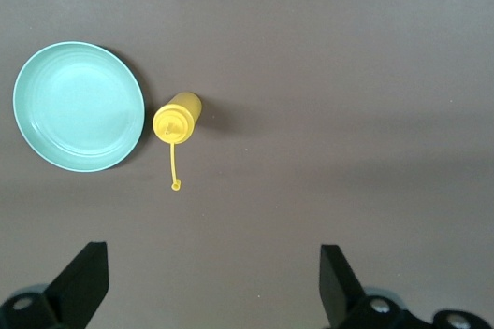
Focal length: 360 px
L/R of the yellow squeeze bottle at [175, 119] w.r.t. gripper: Left
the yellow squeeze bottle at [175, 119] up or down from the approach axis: Up
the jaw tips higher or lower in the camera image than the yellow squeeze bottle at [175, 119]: Lower
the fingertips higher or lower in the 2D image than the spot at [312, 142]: Lower
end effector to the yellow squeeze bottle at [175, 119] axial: 254 millimeters
